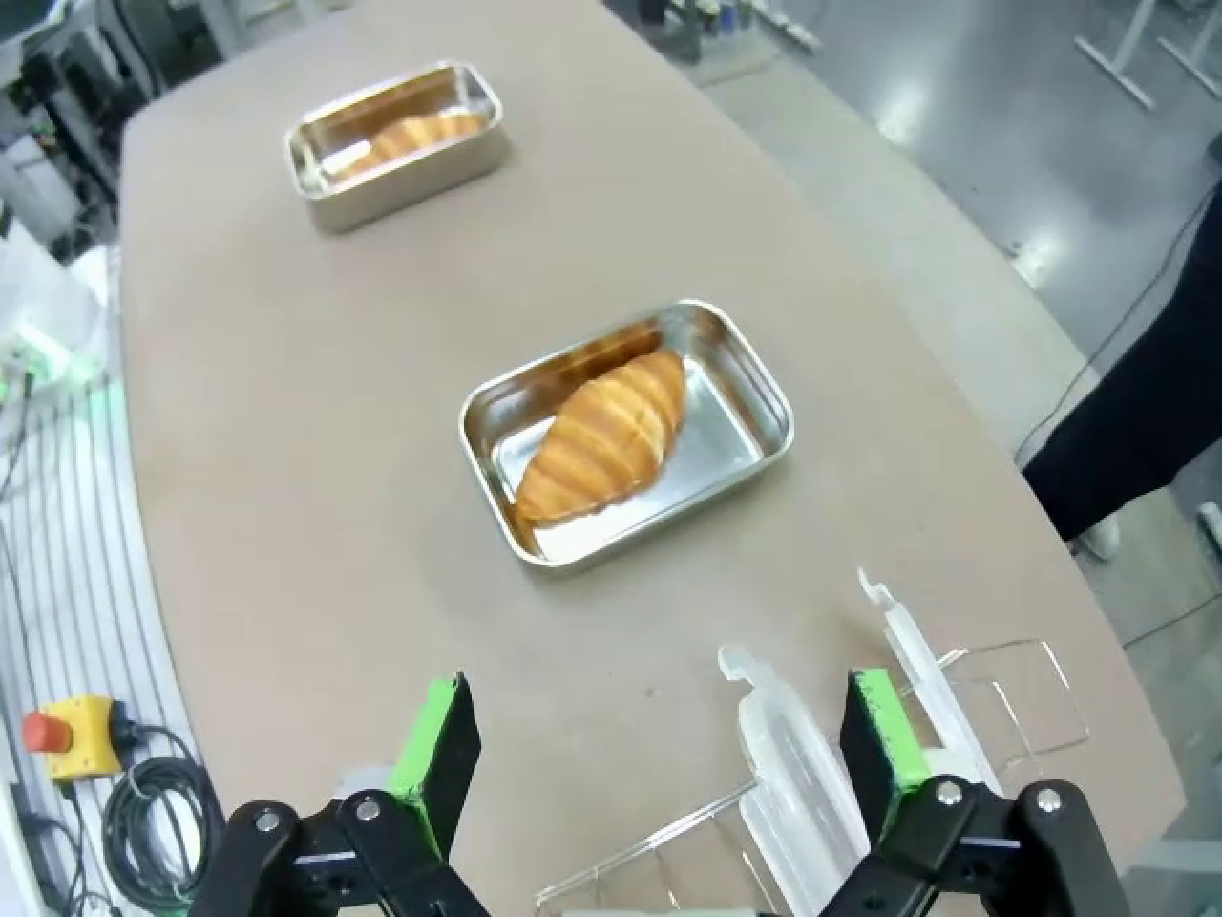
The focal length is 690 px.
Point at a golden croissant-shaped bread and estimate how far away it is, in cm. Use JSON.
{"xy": [604, 449], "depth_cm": 41.8}
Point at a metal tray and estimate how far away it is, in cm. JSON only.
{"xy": [358, 167], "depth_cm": 53.8}
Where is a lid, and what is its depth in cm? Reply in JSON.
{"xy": [799, 810], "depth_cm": 22.7}
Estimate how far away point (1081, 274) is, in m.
1.639
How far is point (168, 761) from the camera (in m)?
0.492
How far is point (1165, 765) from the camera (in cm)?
35.0
